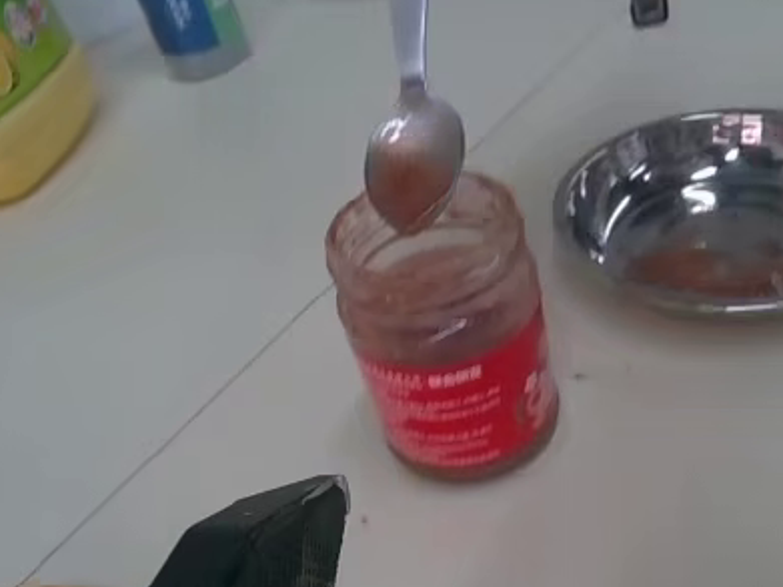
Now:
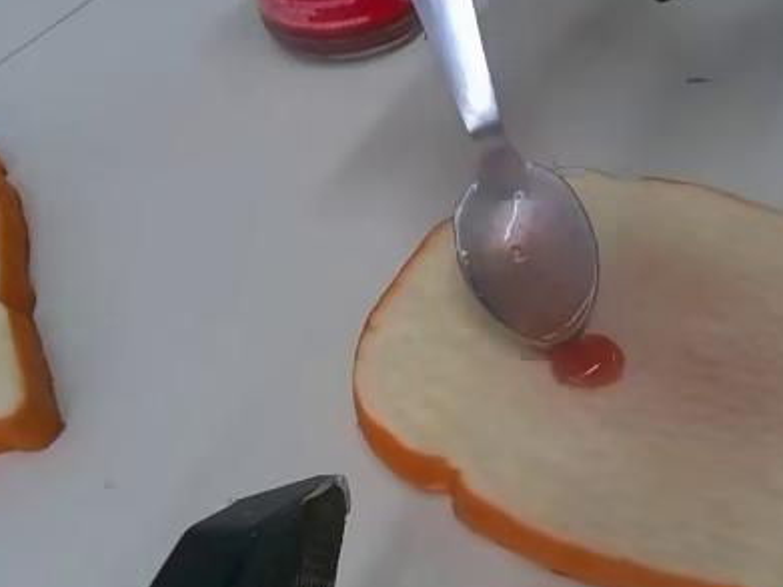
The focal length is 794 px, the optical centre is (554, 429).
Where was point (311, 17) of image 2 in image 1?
[442, 455]
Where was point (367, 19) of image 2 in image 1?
[497, 452]
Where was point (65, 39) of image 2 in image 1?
[196, 448]
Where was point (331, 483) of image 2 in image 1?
on the gripper
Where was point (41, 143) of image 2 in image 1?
out of view
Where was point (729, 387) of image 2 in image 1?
out of view
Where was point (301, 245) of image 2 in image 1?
out of view
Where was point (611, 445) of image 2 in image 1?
out of view
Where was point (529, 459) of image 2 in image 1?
out of view
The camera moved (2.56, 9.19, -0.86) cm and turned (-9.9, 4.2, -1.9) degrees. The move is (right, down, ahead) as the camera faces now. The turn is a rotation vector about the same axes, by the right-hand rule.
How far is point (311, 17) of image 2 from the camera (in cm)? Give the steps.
Match in image 1: (442, 455)
Lens distortion: small
Without the rotation = (442, 455) rotated by (9.9, -4.2, 1.9) degrees = (382, 312)
Shift in y = 312 - 17 = 295 px
Pixels from centre = 312 - 429 = -117 px
Depth = (focal length × move down - pixels from centre × move ahead) / shift = (794 × 9.19 - (-117) × (-0.86)) / 295 = (7296.86 - 100.62) / 295 = 7196.24 / 295 = 24.4 cm
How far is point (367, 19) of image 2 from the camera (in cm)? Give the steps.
Match in image 1: (497, 452)
Lens distortion: small
Without the rotation = (497, 452) rotated by (9.9, -4.2, 1.9) degrees = (439, 311)
Shift in y = 311 - 19 = 292 px
Pixels from centre = 311 - 429 = -118 px
Depth = (focal length × move down - pixels from centre × move ahead) / shift = (794 × 9.19 - (-118) × (-0.86)) / 292 = (7296.86 - 101.48) / 292 = 7195.38 / 292 = 24.6 cm
